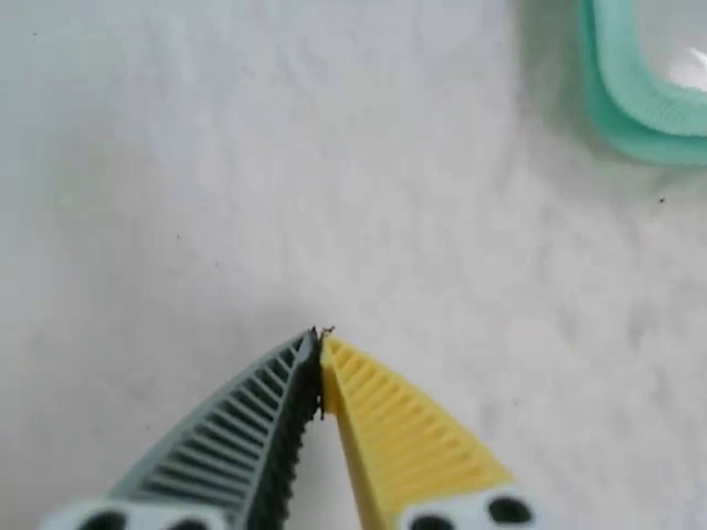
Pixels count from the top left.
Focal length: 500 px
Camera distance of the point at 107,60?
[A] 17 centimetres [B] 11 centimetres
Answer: A
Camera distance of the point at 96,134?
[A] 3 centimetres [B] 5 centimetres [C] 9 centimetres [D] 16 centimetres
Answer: D
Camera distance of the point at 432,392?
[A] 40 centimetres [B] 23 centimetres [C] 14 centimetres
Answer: C
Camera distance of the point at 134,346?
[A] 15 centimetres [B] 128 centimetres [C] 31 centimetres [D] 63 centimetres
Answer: A
